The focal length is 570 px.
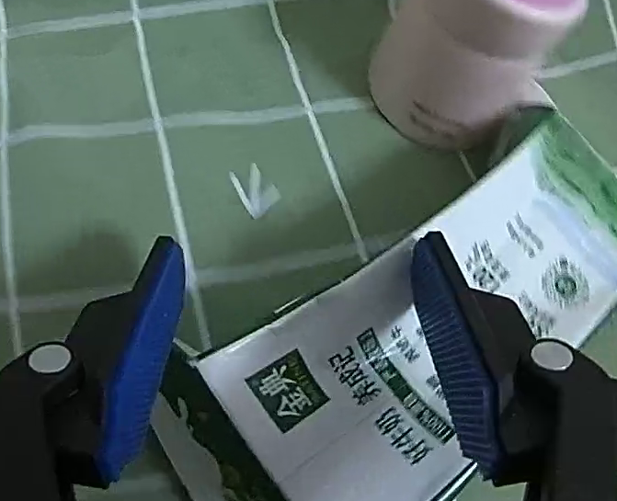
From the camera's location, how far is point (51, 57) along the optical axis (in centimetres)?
16.1

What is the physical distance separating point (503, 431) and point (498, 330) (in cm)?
2.0

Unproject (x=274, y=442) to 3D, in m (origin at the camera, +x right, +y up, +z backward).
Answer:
(-0.007, -0.039, -0.110)

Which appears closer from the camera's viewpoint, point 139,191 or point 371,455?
point 371,455

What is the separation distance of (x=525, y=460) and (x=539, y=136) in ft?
0.360

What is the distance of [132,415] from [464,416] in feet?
0.168

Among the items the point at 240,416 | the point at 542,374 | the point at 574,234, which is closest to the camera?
the point at 542,374

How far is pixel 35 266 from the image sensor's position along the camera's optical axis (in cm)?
14.4

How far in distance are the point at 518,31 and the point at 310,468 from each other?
0.120 meters

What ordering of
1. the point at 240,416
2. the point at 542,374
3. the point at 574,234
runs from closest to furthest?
the point at 542,374 → the point at 240,416 → the point at 574,234

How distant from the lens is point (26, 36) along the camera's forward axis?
161 mm

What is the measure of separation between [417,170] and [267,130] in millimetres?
50

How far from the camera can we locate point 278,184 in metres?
0.167

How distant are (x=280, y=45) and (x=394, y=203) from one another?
0.214 feet

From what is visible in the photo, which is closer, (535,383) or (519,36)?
(535,383)

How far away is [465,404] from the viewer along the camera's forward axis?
8.7 centimetres

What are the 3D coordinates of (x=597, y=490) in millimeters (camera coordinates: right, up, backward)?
(33, -30, -57)

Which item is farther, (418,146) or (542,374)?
(418,146)

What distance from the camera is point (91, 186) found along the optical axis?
6.09 inches

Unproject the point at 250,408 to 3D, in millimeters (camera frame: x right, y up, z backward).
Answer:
(-11, -32, -110)

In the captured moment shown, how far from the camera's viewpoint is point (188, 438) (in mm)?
122

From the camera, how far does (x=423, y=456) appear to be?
11.6cm

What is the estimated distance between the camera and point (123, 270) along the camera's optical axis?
5.86 inches
